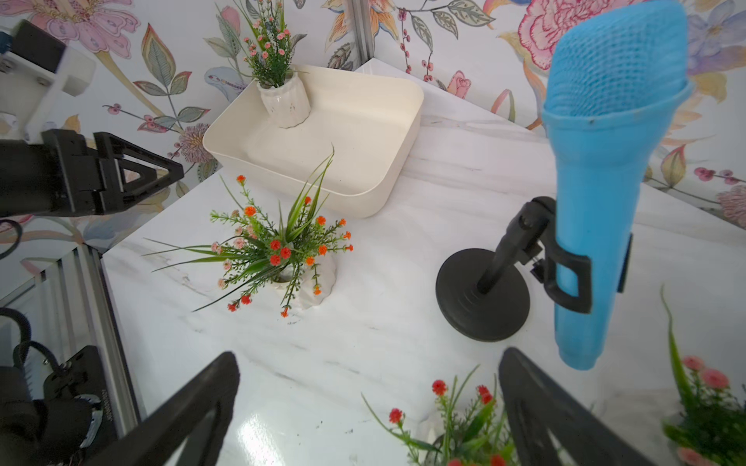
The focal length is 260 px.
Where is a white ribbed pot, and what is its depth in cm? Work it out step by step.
Pixel: (284, 101)
Edges: (267, 110), (306, 94)
Size in pixels = sqrt((306 - 267)^2 + (110 - 94)^2) = 42 px
True size: about 8.6 cm
Depth = focal length * true size / size in pixels = 260 * 8.6 / 42 = 53.2 cm
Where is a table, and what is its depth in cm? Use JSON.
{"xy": [259, 437], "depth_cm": 30.6}
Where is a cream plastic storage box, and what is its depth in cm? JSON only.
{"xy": [364, 197], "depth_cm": 36.3}
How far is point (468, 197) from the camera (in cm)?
42.0
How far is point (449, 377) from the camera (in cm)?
30.6
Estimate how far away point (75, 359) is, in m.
0.380
